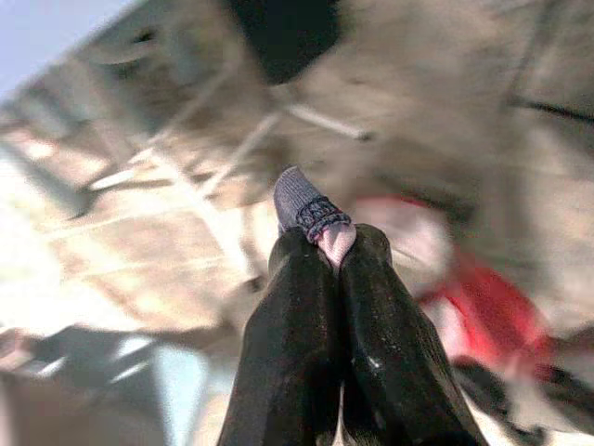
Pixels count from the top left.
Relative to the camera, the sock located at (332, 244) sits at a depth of 78 mm.
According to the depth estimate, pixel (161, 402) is 489 mm from the camera.
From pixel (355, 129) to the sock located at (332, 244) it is 904 mm.
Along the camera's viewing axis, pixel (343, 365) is 62 mm out.
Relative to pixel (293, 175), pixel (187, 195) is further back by 806 mm.
